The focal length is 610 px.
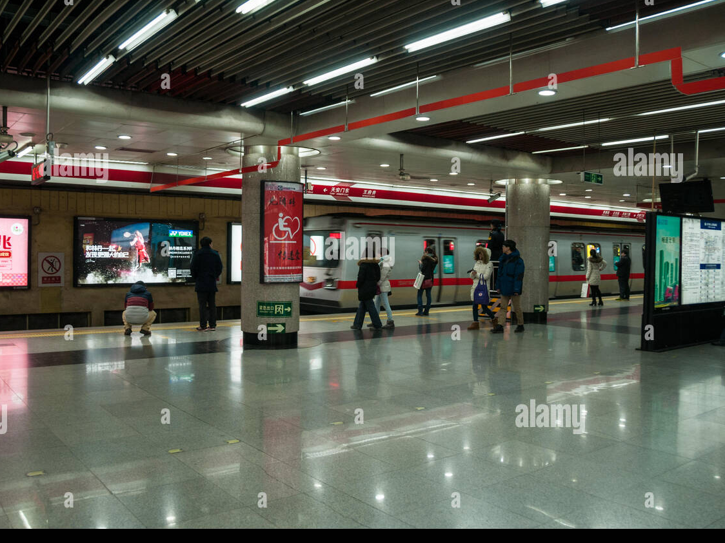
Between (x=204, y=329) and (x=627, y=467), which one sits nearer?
(x=627, y=467)

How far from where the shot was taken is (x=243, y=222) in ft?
32.2

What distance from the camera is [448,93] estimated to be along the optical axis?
7838mm

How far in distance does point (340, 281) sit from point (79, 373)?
7.85m

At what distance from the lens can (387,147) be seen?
10.6 meters

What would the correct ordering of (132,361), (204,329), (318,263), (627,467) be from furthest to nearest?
(318,263)
(204,329)
(132,361)
(627,467)

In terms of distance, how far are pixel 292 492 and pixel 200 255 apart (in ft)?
26.0

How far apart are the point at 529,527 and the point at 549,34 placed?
4.91 meters

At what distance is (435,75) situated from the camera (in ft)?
25.2

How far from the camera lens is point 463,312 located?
50.6 feet

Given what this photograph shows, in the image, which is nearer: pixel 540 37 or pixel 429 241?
pixel 540 37

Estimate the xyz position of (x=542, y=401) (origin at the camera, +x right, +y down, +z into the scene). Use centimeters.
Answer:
(178, 129, 601)

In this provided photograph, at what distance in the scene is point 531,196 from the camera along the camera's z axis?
13705mm

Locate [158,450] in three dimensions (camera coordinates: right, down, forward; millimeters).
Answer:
(-1512, 1332, 4495)

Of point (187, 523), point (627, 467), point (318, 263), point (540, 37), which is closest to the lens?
point (187, 523)

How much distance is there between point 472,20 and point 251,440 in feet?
14.1

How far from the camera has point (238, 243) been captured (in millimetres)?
16623

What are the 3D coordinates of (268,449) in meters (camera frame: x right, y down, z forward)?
(-0.70, 1.33, 4.53)

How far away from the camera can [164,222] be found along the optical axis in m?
15.3

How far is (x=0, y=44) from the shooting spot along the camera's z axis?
252 inches

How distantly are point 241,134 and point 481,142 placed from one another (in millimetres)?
4664

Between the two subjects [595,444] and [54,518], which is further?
[595,444]
